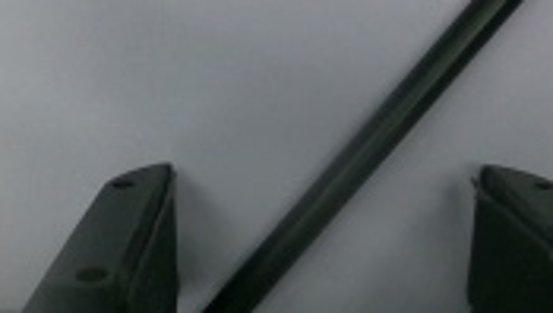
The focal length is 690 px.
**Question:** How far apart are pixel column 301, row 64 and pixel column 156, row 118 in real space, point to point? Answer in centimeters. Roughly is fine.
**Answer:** I get 2 centimeters.

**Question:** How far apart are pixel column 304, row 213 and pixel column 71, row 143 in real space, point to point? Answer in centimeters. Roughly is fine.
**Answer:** I get 4 centimeters.

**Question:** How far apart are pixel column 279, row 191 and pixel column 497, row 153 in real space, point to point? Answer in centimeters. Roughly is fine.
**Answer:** I get 3 centimeters.

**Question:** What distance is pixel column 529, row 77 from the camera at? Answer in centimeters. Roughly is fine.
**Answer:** It's roughly 10 centimeters from the lens.

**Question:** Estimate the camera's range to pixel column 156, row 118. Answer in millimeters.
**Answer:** I'd say 104 millimeters.

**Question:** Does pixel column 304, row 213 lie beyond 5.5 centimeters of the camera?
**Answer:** Yes.

